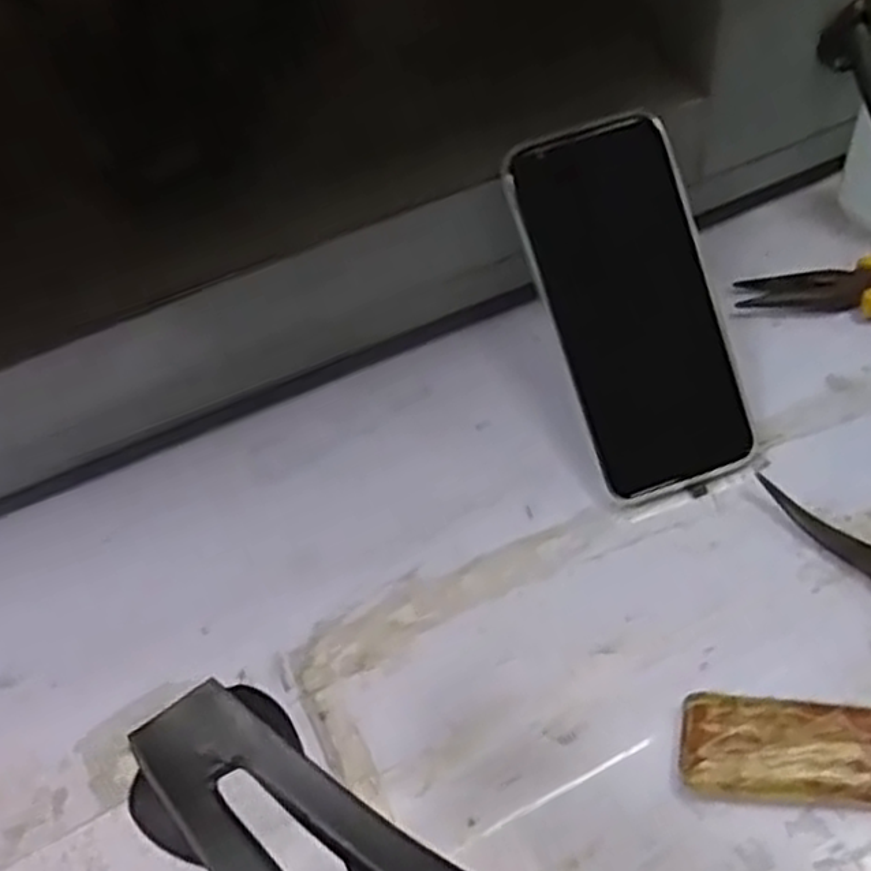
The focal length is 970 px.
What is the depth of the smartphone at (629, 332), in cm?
43.6
